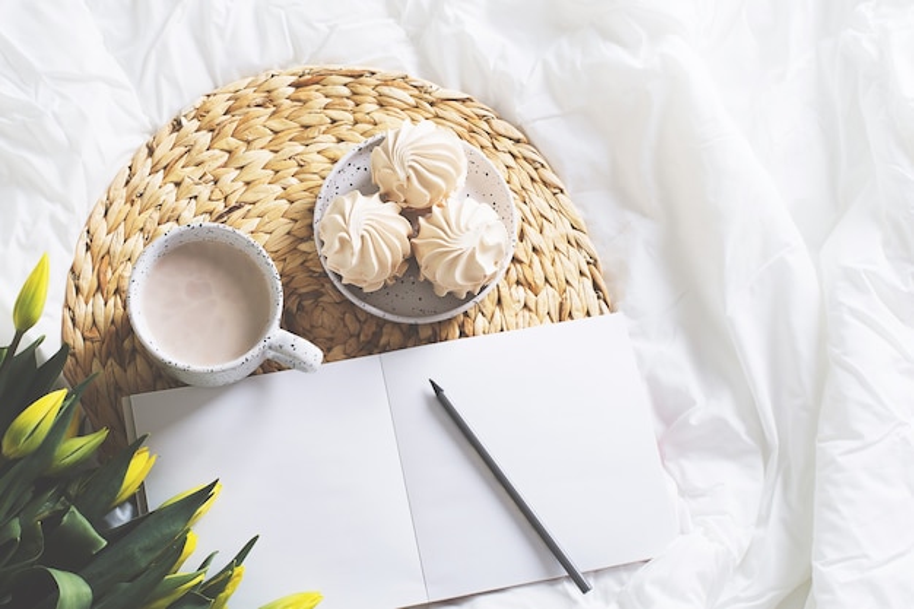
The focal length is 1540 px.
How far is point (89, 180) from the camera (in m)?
1.027
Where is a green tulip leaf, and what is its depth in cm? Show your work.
Pixel: (143, 542)
Endpoints: (91, 584), (215, 484)
Size in pixels = √((215 - 91)² + (584 - 484)²) = 159 px
Physical size ≈ 9.1 cm
Depth = focal length × physical size / size in pixels = 1540 × 9.1 / 159 = 88.1 cm
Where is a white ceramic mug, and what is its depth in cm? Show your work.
Pixel: (212, 307)
Endpoints: (140, 254), (310, 371)
Size in pixels = √((310 - 140)² + (371 - 254)²) = 206 px
Physical size ≈ 12.9 cm
Depth = focal length × physical size / size in pixels = 1540 × 12.9 / 206 = 96.4 cm
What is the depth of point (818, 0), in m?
1.143
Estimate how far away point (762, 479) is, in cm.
106.4
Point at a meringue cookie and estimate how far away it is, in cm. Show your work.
Pixel: (365, 240)
Endpoints: (339, 196), (389, 282)
Size in pixels = √((389 - 339)² + (282 - 196)²) = 99 px
Physical size ≈ 6.3 cm
Depth = focal length × physical size / size in pixels = 1540 × 6.3 / 99 = 98.0 cm
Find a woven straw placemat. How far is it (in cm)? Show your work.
Pixel: (273, 203)
Endpoints: (76, 247), (562, 190)
Size in pixels = √((562 - 76)² + (247 - 190)²) = 489 px
Physical size ≈ 33.0 cm
Depth = focal length × physical size / size in pixels = 1540 × 33.0 / 489 = 103.9 cm
